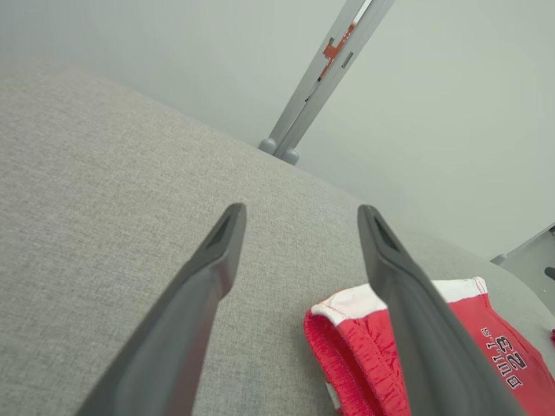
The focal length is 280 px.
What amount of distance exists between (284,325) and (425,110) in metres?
0.648

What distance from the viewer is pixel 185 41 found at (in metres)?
0.548

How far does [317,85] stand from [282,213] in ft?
1.421

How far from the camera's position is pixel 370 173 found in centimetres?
76.8

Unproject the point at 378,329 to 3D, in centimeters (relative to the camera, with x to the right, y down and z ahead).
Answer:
(6.8, 8.1, 18.8)

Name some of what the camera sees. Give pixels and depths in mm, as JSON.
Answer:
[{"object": "shorts", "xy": [361, 353], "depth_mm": 163}]

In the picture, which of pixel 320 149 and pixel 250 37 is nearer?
pixel 250 37

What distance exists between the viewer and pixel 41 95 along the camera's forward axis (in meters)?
0.246

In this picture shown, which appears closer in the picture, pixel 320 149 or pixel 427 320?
pixel 427 320

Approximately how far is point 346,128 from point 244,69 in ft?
0.894

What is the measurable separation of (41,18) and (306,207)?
626 millimetres

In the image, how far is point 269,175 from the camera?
0.335 metres

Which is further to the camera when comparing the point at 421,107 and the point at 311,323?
the point at 421,107

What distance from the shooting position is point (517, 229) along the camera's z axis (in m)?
0.942

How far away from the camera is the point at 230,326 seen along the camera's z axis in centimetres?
18.3

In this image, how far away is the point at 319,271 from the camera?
0.836 feet

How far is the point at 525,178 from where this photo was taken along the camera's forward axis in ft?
2.598

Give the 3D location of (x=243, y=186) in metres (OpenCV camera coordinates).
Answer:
(-0.035, -0.022, 0.288)
